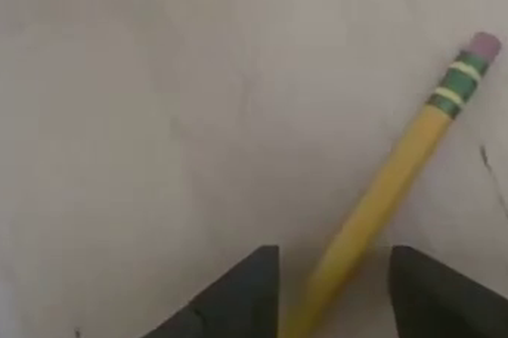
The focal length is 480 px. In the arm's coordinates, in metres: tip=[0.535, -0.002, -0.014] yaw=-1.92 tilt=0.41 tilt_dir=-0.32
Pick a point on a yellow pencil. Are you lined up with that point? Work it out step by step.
Yellow pencil: pixel (395, 180)
Where the gripper would land: (343, 270)
Error right in the image ≈ 0.009 m
Error up in the image ≈ 0.019 m
Image right, in the arm's axes = (cos(yaw), sin(yaw)) = (cos(-1.92), sin(-1.92)) = (-0.342, -0.940)
Image up, in the arm's axes = (-sin(yaw), cos(yaw)) = (0.940, -0.342)
Move = error right × image right + error up × image up = 0.009 × (-0.342, -0.940) + 0.019 × (0.940, -0.342) = (0.015, -0.015) m
Goal = tip + move = (0.535, -0.002) + (0.015, -0.015) = (0.550, -0.017) m
Distance to move = √(0.015² + (-0.015)²) = 0.021 m
Lined up (within 0.02 m)? 0.021 ≥ 0.02, so no
